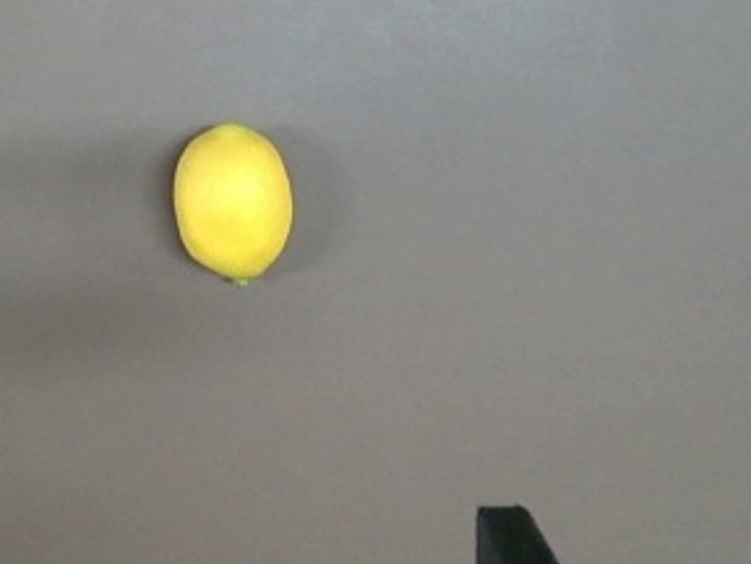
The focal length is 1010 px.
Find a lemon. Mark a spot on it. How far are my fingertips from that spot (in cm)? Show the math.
Where the fingertips would meet: pixel (182, 523), depth ≈ 16.4 cm
Lemon: pixel (233, 204), depth ≈ 51.6 cm
Forward = object depth − fingertip depth = 51.6 − 16.4 = 35.2 cm
Right of the fingertips ≈ 0.3 cm
Down from the fingertips ≈ -3.5 cm
Straight-line distance = √(forward² + right² + down²) = √(35.2² + 0.3² + (-3.5)²) = 35.4 cm
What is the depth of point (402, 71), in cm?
58.4
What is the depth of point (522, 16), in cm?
58.0
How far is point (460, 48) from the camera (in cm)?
58.2
